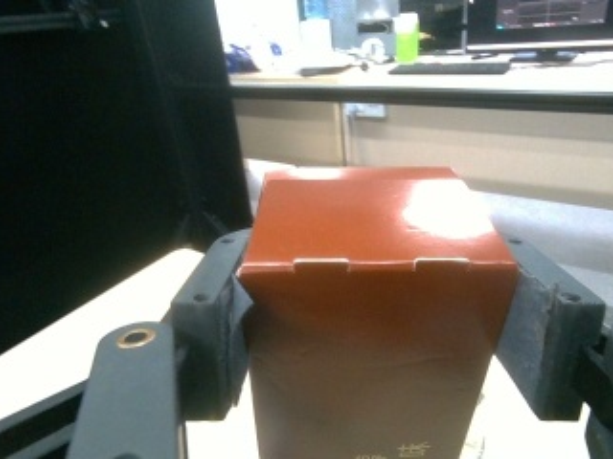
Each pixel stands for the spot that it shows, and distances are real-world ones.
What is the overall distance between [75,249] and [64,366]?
36.15 inches

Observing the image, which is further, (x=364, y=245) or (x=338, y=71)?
(x=338, y=71)

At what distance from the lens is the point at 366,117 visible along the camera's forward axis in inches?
63.40

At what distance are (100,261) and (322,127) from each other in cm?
97.3

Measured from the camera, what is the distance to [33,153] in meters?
1.210

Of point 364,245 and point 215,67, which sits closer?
point 364,245

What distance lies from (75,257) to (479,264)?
148.9 centimetres

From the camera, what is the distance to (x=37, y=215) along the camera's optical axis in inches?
48.96

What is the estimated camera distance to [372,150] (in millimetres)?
1671

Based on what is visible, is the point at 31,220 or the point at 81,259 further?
the point at 81,259

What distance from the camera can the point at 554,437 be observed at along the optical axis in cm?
37.3

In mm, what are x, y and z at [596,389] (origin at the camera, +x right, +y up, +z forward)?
(47, -26, 64)

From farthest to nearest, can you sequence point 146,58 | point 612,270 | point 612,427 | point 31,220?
point 612,270 → point 146,58 → point 31,220 → point 612,427

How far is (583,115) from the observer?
4.022ft

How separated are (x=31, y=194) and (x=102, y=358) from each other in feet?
4.552

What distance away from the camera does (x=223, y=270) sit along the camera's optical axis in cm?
8.1

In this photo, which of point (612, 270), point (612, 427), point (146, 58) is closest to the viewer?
point (612, 427)

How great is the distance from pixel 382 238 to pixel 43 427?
6.4cm

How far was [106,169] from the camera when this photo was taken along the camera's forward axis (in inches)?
54.31

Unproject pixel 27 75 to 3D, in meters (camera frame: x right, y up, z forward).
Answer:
(-0.756, 0.420, 1.166)

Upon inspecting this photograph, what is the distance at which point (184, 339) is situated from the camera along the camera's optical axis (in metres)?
0.071

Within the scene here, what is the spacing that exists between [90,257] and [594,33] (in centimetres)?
188.2

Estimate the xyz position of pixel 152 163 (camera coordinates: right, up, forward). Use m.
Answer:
(-0.544, 0.234, 1.502)
